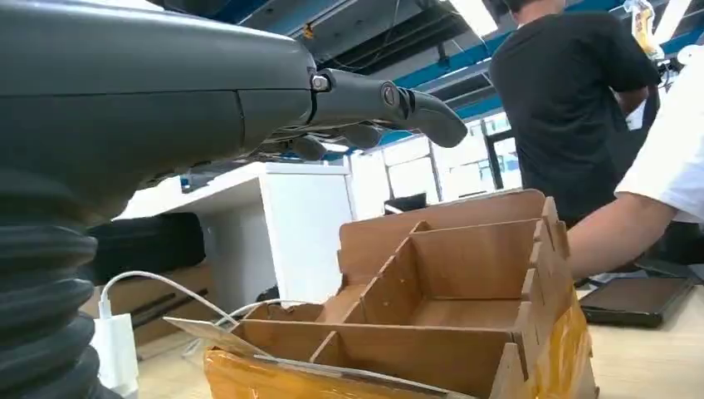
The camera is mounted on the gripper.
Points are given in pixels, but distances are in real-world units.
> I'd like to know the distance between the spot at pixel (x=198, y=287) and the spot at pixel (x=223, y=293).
5.5 centimetres
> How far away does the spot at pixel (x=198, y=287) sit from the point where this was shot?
76.4 centimetres
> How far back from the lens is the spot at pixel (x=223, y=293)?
78.5 centimetres
